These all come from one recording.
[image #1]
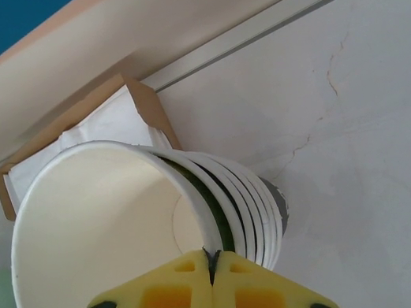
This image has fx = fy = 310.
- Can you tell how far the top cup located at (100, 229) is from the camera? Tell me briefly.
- 15.2 cm, roughly.
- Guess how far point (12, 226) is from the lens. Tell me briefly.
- Roughly 43.3 cm.
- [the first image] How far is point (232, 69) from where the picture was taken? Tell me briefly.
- The camera is 31.7 cm from point (232, 69).
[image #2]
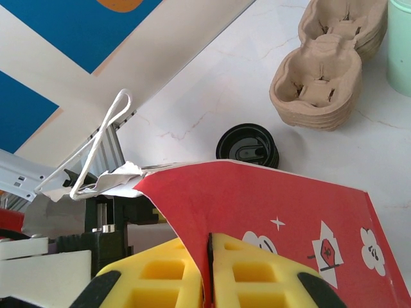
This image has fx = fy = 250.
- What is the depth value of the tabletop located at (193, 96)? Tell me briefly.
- Roughly 59.6 cm.
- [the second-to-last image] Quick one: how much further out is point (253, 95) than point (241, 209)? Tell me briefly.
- That's about 17.6 cm.
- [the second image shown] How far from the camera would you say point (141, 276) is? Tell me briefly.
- Somewhere near 6.2 cm.
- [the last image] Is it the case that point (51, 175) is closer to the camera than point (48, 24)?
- Yes.
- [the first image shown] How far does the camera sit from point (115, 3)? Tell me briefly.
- Its depth is about 25.4 cm.
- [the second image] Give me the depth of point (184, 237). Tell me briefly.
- About 7.7 cm from the camera.
